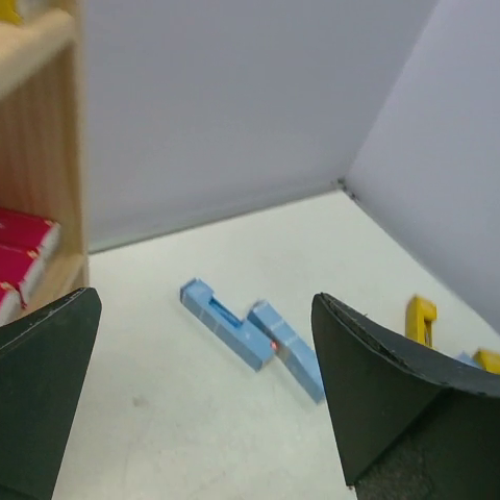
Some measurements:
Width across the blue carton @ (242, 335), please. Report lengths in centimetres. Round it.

About 4 centimetres.

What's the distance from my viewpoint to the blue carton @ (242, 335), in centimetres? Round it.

About 58 centimetres.

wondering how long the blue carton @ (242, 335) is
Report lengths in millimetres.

About 167 millimetres.

